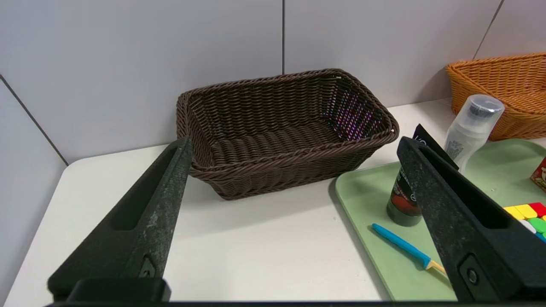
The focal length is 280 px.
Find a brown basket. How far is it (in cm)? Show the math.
Location: (285, 130)
Opposite edges: (277, 76), (298, 185)
Apparent size = sqrt((298 - 277)**2 + (185 - 76)**2) = 111 px
True size ~ 18.8 cm
Distance = focal length * true size / apparent size = 280 * 18.8 / 111 = 47.4 cm
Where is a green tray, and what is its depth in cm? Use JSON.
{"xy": [501, 166], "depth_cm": 44.2}
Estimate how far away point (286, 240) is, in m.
0.362
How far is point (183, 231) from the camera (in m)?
0.377
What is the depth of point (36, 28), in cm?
34.8
